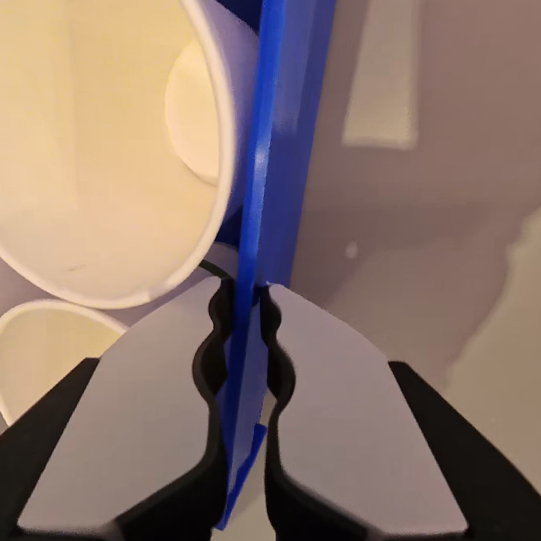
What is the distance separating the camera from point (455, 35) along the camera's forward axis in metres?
0.17

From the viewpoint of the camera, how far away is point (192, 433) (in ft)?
0.24

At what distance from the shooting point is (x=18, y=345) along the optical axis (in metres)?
0.14

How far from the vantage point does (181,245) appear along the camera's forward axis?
142 mm

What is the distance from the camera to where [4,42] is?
4.90 inches

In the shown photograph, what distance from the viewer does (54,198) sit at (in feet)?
0.47

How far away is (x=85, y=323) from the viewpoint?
126mm

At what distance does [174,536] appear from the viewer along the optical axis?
0.06 meters
